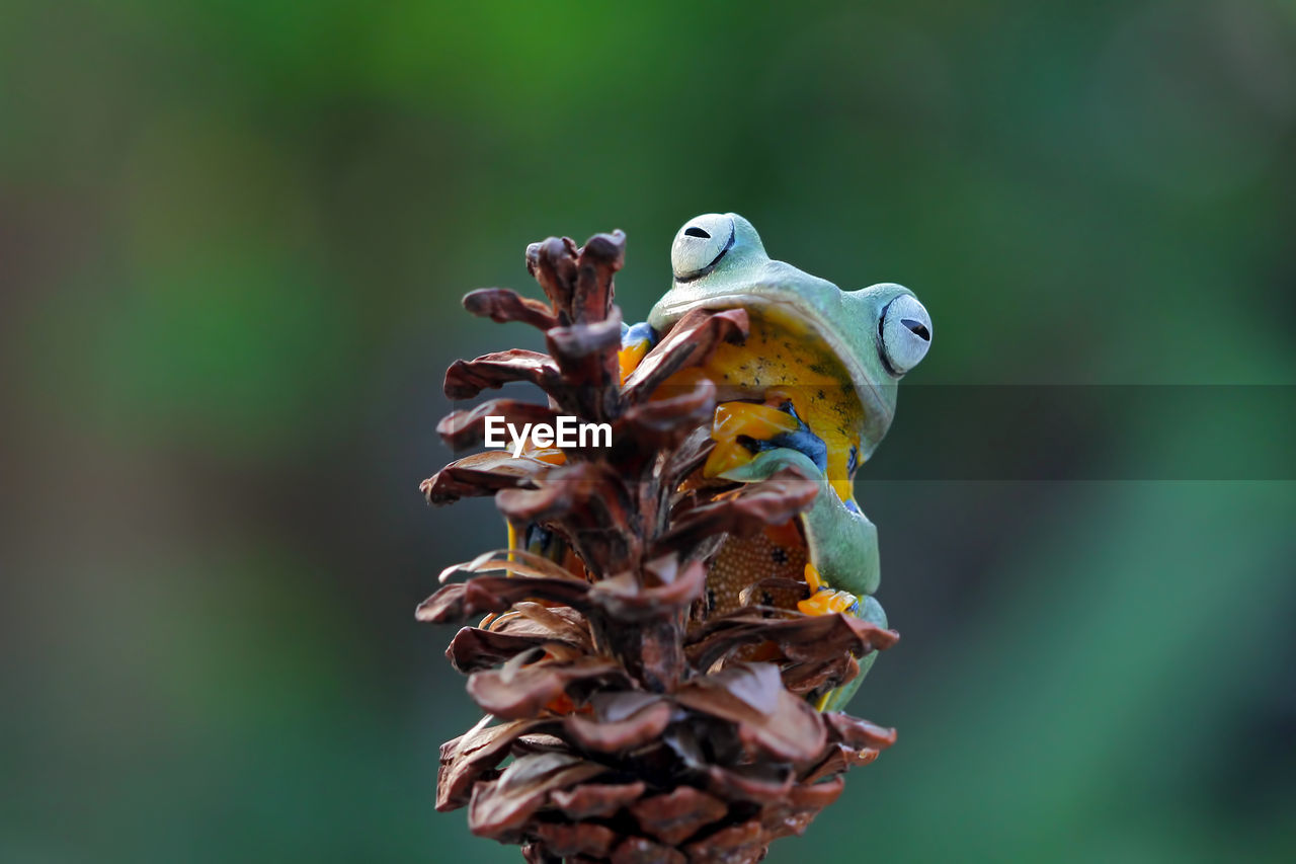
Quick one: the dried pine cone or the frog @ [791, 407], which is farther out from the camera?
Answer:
frog
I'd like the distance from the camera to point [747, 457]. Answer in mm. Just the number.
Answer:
243
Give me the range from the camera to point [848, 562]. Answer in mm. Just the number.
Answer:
250
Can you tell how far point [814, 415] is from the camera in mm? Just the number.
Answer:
257
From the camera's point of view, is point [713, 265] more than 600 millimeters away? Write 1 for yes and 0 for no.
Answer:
0
